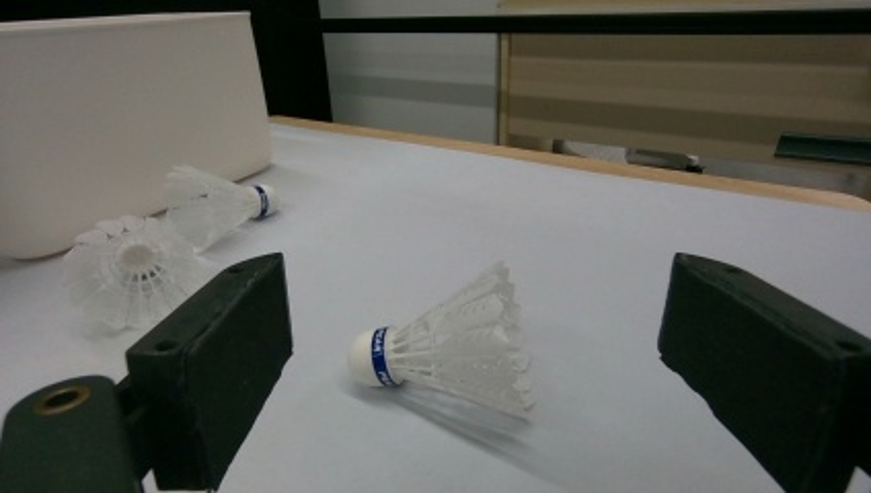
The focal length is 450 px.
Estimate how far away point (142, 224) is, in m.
0.252
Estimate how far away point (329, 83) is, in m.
1.755
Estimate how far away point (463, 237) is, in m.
0.323
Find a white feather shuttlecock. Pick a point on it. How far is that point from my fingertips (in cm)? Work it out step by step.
Where the fingertips would meet: pixel (470, 272), depth ~ 11.2 cm
White feather shuttlecock: pixel (134, 272), depth ~ 24.9 cm
Ahead = object depth - fingertip depth = 24.9 - 11.2 = 13.7 cm
Right of the fingertips ~ -17.8 cm
Down from the fingertips ~ 0.8 cm
Straight-line distance = sqrt(ahead**2 + right**2 + down**2) = sqrt(13.7**2 + (-17.8)**2 + 0.8**2) = 22.5 cm
